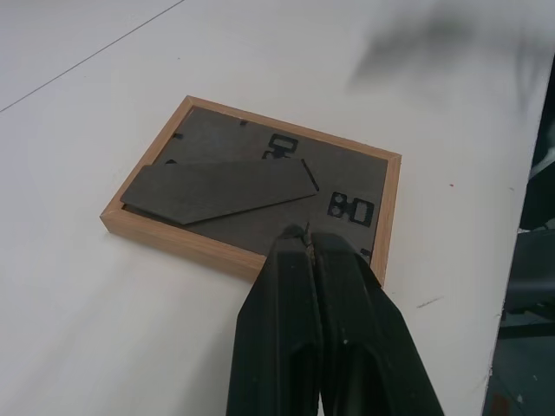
Q1. Depth comparison between the spot at pixel (39,344) and the spot at pixel (330,105): which is farther?
A1. The spot at pixel (330,105)

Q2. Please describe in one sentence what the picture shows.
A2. A wooden picture frame lies face down on a white surface, with its dark backing and support leg visible, while a black gripper extends from the bottom of the image.

Q3. The fold-out stand located at (218,188) is how far from the camera?
A3. 17.5 cm

Q4. please estimate depth for the spot at pixel (153,185)
A4. 17.4 cm

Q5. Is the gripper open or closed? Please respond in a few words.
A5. The gripper is closed.

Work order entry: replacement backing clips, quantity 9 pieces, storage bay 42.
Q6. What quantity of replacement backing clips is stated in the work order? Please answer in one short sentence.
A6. The stated quantity is 9 pieces.

Q7. Let me know whether the spot at pixel (424,78) is farther from the camera than 15 cm. Answer yes or no.
A7. Yes

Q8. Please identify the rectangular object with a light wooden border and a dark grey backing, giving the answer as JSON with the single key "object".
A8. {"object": "picture frame"}

